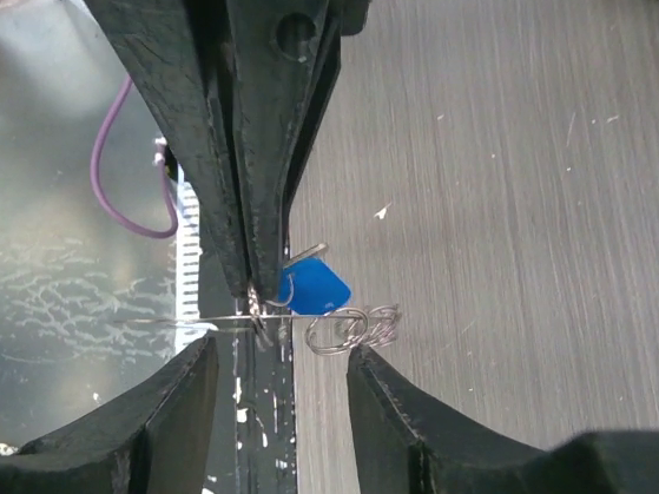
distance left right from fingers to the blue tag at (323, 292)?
right 1.4 centimeters
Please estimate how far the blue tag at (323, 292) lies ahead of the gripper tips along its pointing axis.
2.4 centimeters
